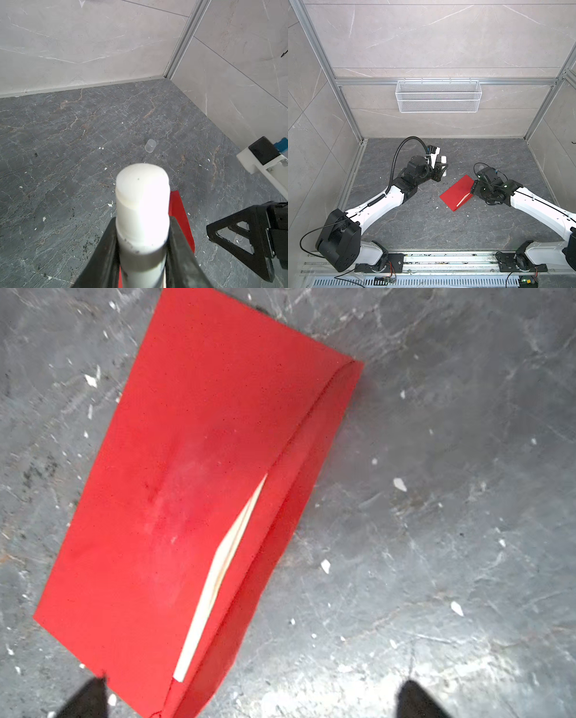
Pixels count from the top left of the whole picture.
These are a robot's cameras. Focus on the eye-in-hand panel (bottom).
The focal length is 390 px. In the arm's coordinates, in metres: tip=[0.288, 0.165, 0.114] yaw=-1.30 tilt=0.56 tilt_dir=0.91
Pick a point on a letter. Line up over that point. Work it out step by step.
Letter: at (225, 557)
Going straight down, the gripper lands at: (323, 580)
Error right in the image ~ -0.052 m
Error up in the image ~ 0.007 m
Image right, in the arm's axes = (cos(yaw), sin(yaw)) = (cos(-1.30), sin(-1.30)) = (0.267, -0.964)
Image up, in the arm's axes = (-sin(yaw), cos(yaw)) = (0.964, 0.267)
Move = error right * image right + error up * image up = -0.052 * (0.267, -0.964) + 0.007 * (0.964, 0.267) = (-0.007, 0.052) m
New position = tip + move = (0.288, 0.165) + (-0.007, 0.052) = (0.281, 0.217) m
Length of the move = sqrt((-0.007)**2 + 0.052**2) = 0.052 m
Already lined up (within 0.02 m)? 0.052 >= 0.02, so no
